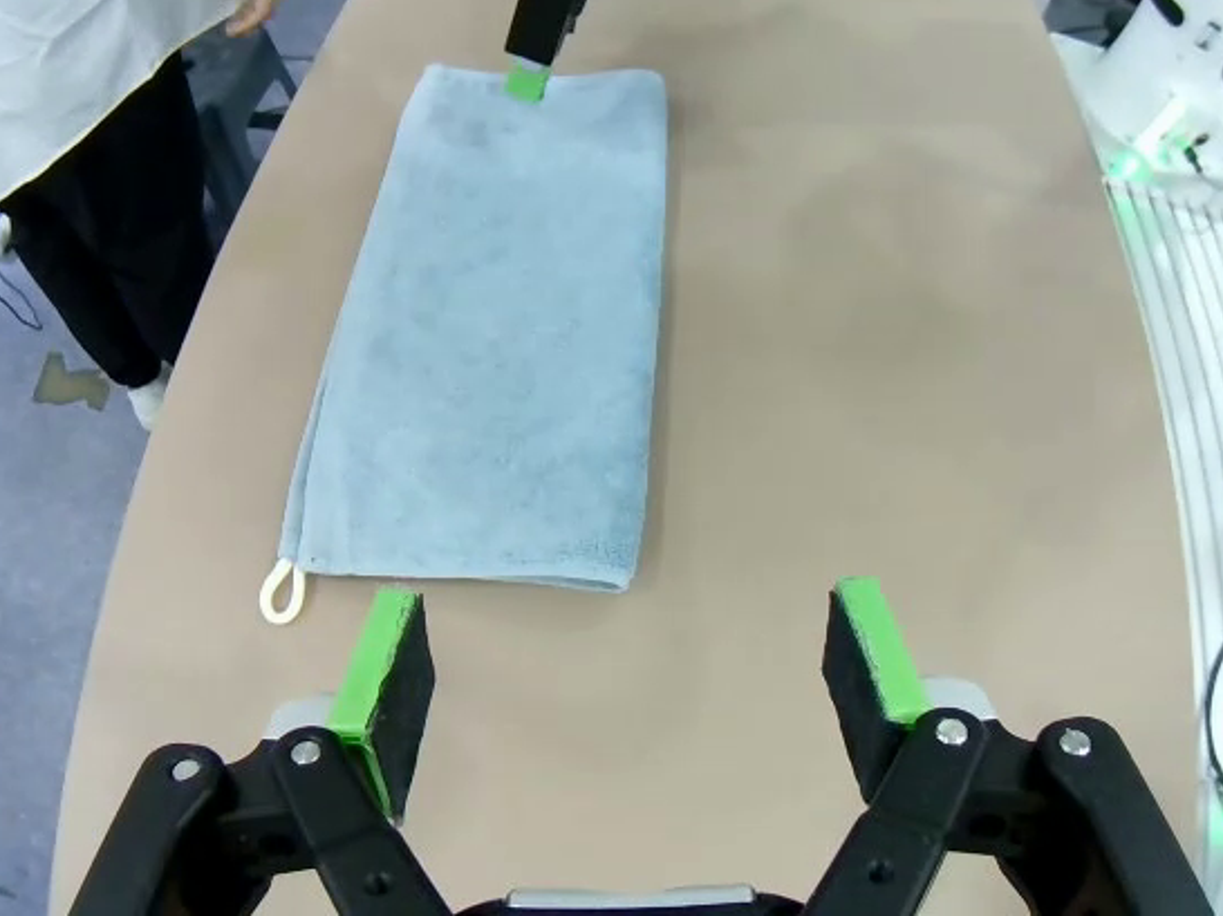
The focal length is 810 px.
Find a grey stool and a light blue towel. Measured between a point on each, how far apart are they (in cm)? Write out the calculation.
Grey stool: at (234, 75), depth ≈ 117.9 cm
Light blue towel: at (478, 440), depth ≈ 40.5 cm
Offset in the image plane ≈ 80.8 cm
Depth offset = 117.9 − 40.5 = 77.4 cm
Total distance = √(offset in the image plane² + depth offset²) = √(80.8² + 77.4²) = 111.9 cm
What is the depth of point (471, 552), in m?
0.379
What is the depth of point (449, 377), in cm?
42.0
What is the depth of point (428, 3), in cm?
57.0
